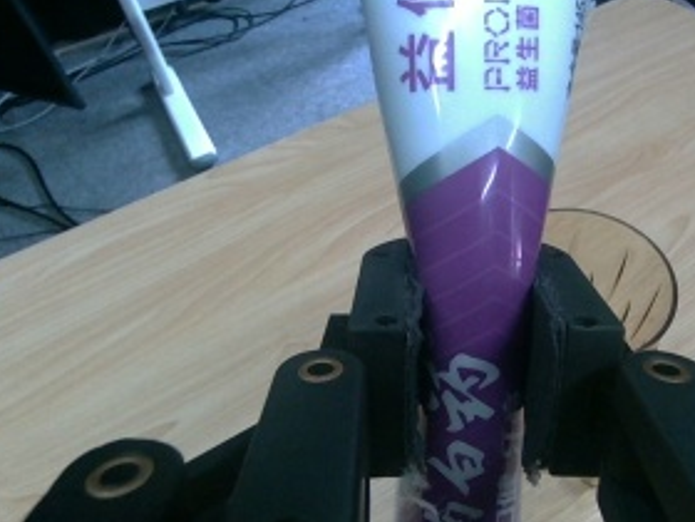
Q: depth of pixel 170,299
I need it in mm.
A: approximately 368 mm
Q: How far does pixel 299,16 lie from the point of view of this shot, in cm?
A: approximately 188.6 cm
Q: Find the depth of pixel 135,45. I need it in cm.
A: approximately 190.2 cm
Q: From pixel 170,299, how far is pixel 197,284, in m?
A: approximately 0.019 m
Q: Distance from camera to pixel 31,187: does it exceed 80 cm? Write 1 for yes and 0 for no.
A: 1
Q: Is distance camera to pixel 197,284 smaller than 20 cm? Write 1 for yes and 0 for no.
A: 0
